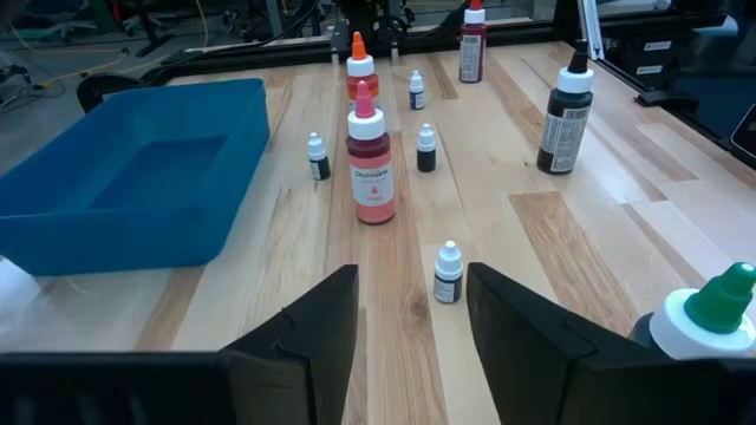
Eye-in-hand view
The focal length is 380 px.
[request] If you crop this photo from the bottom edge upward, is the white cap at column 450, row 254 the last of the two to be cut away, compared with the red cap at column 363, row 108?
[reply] no
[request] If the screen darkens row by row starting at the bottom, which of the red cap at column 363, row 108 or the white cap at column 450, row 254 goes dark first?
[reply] the white cap
